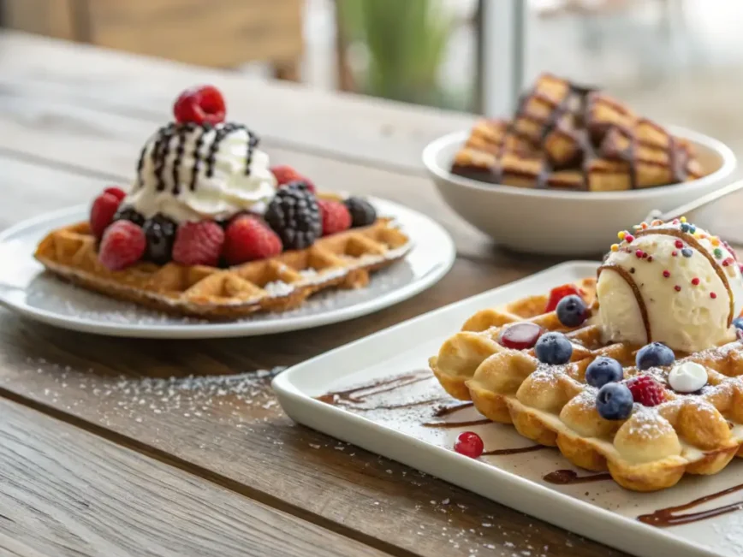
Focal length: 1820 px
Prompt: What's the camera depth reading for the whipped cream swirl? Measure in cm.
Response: The whipped cream swirl sits about 86.9 cm away.

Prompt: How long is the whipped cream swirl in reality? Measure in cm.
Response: 6.5 cm, roughly.

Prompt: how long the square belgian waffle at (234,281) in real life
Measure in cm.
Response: Best guess, 17.6 cm.

